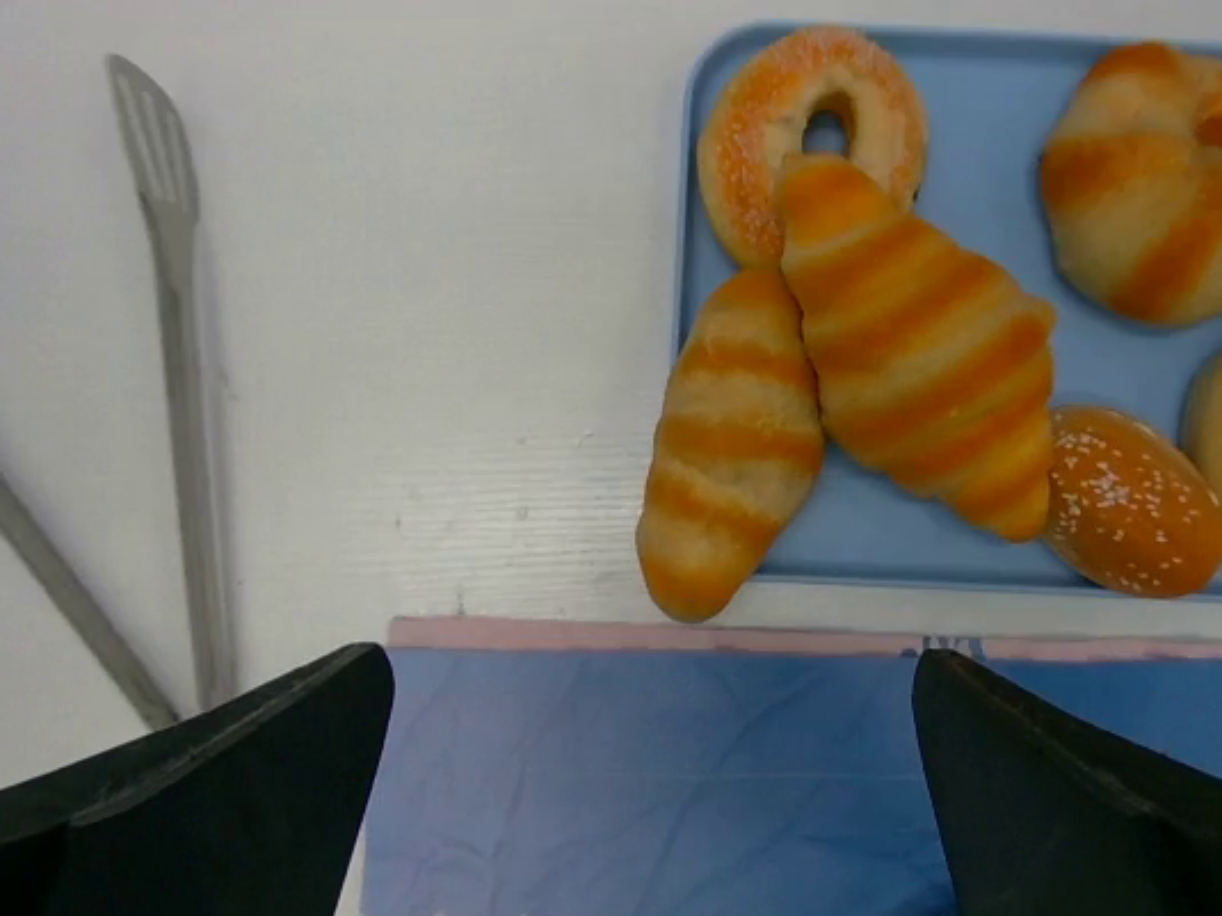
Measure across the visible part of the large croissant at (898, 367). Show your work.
Real span ~ 7.8 cm
Edge pixels: (842, 448), (978, 253)
Span in the image = sqrt((978 - 842)**2 + (448 - 253)**2) = 238 px
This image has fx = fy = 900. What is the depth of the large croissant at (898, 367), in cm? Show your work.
Distance from the camera = focal length * real span / span in the image = 900 * 7.8 / 238 = 29.5 cm
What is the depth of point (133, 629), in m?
0.359
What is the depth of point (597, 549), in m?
0.359
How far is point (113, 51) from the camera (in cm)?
36.2
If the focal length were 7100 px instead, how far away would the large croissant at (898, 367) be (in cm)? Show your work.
Distance from the camera = focal length * real span / span in the image = 7100 * 7.8 / 238 = 232.7 cm
